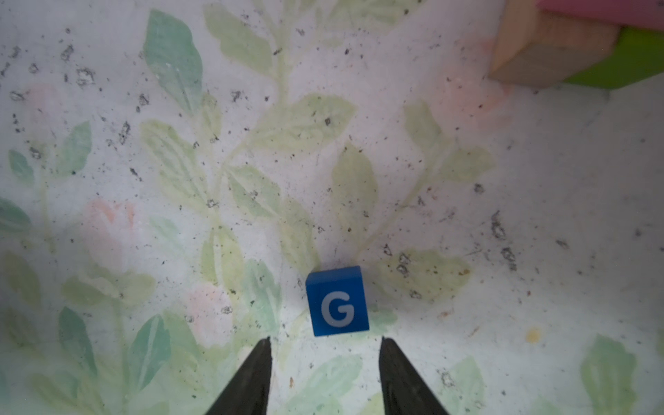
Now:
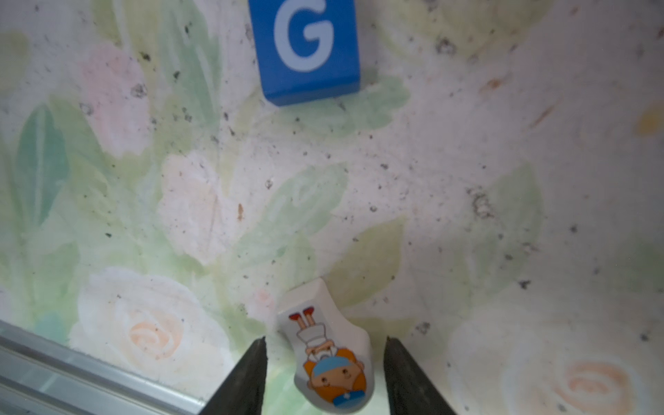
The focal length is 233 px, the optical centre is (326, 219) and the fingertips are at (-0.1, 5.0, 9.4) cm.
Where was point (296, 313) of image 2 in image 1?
out of view
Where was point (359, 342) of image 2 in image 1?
out of view
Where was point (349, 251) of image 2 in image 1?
[365, 407]
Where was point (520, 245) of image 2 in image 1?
[474, 402]
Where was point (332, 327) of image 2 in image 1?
out of view
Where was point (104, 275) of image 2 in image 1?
out of view
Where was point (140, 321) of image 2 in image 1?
out of view
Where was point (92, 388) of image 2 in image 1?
out of view
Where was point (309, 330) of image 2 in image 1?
out of view
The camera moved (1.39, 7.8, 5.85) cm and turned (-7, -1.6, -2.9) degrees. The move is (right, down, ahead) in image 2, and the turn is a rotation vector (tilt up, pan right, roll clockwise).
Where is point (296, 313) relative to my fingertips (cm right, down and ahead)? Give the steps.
In image 1: out of view, so can't triangulate
Depth ≈ 8.7 cm
Right of the camera ≈ -1.1 cm
Down from the camera ≈ 3.3 cm
Offset = (right, down, depth) - fingertips = (-1.1, 3.3, 8.7) - (-0.1, 5.0, 9.4) = (-1.0, -1.7, -0.7) cm
Between the fingers? no
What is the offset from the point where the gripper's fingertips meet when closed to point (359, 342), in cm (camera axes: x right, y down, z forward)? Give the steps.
In image 1: out of view, so can't triangulate
Depth ≈ 9.1 cm
Right of the camera ≈ 1.3 cm
Down from the camera ≈ 4.5 cm
Offset = (right, down, depth) - fingertips = (1.3, 4.5, 9.1) - (-0.1, 5.0, 9.4) = (1.4, -0.5, -0.3) cm
Between the fingers? yes
